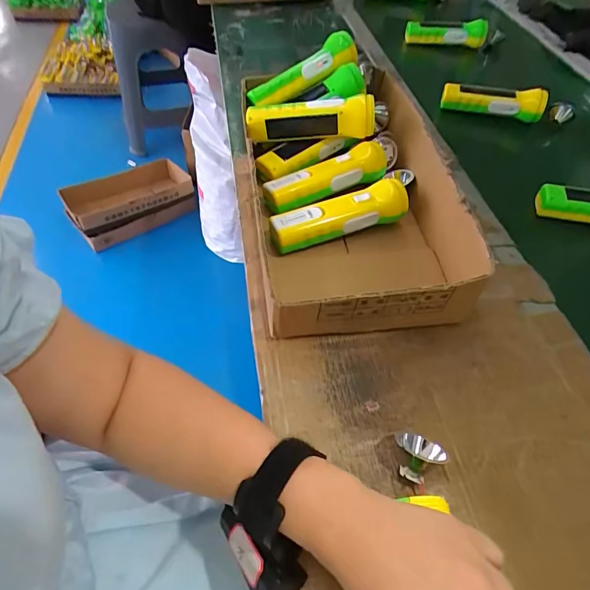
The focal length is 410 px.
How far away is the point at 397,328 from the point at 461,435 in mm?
116

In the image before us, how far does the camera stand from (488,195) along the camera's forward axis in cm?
87.7

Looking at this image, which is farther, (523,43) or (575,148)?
(523,43)

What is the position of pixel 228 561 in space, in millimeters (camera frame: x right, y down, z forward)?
(-57, 228, 350)

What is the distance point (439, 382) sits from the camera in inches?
15.37

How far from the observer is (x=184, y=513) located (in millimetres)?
358

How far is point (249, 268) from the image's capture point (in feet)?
1.542

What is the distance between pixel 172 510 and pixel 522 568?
11.12 inches

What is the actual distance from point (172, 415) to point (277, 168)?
0.341 m

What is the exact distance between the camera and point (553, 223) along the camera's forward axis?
58.1cm

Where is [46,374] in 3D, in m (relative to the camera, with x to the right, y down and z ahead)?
(-0.171, 0.055, 0.282)

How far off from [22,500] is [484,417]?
1.155 ft

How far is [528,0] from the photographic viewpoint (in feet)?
3.676

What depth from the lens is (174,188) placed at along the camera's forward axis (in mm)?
1458

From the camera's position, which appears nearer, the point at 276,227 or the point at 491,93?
the point at 276,227

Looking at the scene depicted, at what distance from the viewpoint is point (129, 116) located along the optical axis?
5.286ft

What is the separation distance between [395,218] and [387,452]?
0.274m

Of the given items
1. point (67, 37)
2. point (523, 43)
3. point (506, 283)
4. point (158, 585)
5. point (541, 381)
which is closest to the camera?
point (158, 585)

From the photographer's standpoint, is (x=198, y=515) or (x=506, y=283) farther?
(x=506, y=283)

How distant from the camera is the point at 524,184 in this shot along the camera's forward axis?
2.733 feet

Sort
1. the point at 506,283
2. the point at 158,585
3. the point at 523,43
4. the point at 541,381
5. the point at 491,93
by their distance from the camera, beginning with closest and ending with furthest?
the point at 158,585
the point at 541,381
the point at 506,283
the point at 491,93
the point at 523,43

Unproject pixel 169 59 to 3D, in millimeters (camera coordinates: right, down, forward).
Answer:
(-642, -1203, 2089)

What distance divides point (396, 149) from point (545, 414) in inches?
14.75
